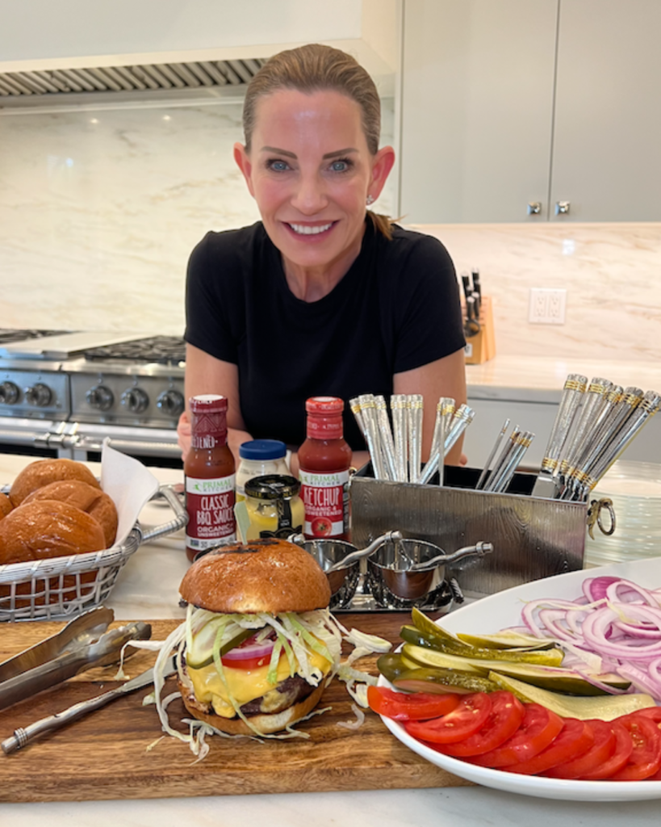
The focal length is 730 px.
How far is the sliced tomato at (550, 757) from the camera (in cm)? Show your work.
Edge pixels: (522, 774), (587, 722)
Physical size ≈ 7.3 cm
Size in pixels = √((587 − 522)² + (774 − 722)²) = 83 px
Depth = focal length × physical size / size in pixels = 730 × 7.3 / 83 = 64.2 cm
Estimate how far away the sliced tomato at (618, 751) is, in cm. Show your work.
Edge pixels: (618, 718), (586, 780)
Physical size ≈ 6.1 cm
Size in pixels = √((618 − 586)² + (780 − 718)²) = 70 px
Depth = focal length × physical size / size in pixels = 730 × 6.1 / 70 = 63.6 cm
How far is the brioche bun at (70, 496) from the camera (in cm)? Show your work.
Edge pixels: (28, 495), (115, 540)
Physical size ≈ 14.9 cm
Size in pixels = √((115 − 28)² + (540 − 495)²) = 98 px
Depth = focal length × physical size / size in pixels = 730 × 14.9 / 98 = 111.0 cm
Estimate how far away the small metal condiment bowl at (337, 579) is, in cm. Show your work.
Edge pixels: (311, 540), (343, 608)
Physical size ≈ 10.3 cm
Size in pixels = √((343 − 311)² + (608 − 540)²) = 75 px
Depth = focal length × physical size / size in pixels = 730 × 10.3 / 75 = 100.3 cm
